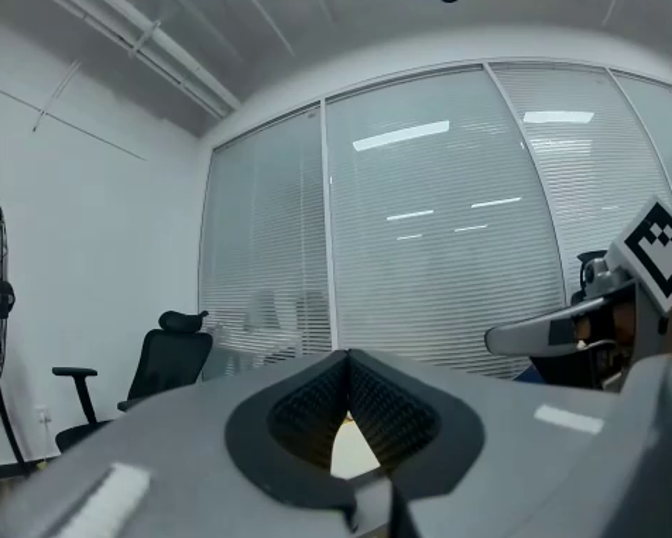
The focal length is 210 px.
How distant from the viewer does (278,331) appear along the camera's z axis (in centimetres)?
117.1

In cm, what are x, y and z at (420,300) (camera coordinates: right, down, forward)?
(37.4, 14.4, 91.3)

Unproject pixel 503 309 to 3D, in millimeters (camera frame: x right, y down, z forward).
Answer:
(719, 191, 770)

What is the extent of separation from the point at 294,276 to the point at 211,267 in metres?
0.722

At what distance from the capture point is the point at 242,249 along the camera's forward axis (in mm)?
1326

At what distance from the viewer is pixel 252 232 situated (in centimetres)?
130.7

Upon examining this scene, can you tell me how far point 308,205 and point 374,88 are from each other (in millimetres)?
893

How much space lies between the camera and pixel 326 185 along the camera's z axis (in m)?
1.118

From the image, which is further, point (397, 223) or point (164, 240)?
point (164, 240)

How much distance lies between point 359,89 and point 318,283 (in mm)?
1258

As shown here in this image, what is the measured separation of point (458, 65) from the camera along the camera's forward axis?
2.827 feet

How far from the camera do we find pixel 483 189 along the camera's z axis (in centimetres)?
82.8

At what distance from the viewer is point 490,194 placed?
816 mm

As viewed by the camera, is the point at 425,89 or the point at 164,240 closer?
the point at 425,89

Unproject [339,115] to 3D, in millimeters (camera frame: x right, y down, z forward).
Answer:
(11, -972, 1154)

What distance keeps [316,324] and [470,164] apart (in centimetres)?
111.8

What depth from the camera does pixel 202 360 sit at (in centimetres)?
100.8

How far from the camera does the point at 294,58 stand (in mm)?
1378

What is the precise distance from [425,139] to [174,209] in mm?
1823

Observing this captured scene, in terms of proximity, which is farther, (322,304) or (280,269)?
(280,269)

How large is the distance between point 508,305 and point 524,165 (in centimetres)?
68.7
